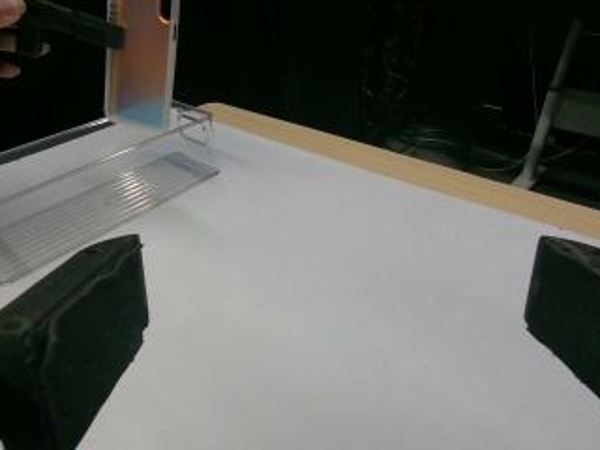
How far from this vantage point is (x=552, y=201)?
0.45 metres

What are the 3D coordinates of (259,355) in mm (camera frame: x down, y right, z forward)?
(89, -27, 280)

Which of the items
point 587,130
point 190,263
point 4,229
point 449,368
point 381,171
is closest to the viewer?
point 449,368

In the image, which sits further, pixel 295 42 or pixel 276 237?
pixel 295 42

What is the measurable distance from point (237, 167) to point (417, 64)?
1.68 metres

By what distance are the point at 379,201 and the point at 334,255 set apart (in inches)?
3.88

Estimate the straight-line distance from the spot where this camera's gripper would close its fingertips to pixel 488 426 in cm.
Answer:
19.2

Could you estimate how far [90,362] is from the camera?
66 millimetres

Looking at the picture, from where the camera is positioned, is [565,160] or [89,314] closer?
[89,314]

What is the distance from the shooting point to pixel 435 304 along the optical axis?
1.015ft

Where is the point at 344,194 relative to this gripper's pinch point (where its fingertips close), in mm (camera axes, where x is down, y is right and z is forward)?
(-40, 39, 329)

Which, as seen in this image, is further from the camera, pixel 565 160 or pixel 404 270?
pixel 565 160

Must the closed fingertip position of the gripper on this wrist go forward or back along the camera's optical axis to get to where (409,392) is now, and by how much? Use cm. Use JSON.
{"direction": "forward", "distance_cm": 14.1}

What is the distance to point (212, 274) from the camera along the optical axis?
1.140ft

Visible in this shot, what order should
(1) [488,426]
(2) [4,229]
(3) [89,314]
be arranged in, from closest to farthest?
1. (3) [89,314]
2. (1) [488,426]
3. (2) [4,229]

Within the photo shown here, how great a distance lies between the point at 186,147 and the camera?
549mm

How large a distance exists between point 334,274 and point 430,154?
5.283 feet

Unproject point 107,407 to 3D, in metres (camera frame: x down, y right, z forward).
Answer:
(0.114, -0.120, 0.253)

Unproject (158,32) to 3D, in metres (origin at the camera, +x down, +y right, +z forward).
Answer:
(-0.188, -0.138, 0.395)

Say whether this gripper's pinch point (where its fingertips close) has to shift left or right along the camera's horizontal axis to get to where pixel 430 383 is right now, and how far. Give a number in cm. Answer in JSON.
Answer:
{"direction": "right", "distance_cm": 7.4}

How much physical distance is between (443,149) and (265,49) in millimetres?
908

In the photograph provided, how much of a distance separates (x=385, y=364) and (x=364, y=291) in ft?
0.22

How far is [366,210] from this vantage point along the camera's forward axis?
1.357 feet

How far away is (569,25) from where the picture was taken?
1.39 m

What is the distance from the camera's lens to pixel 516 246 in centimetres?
35.8

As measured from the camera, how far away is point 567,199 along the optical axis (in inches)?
60.12

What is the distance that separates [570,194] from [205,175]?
62.02 inches
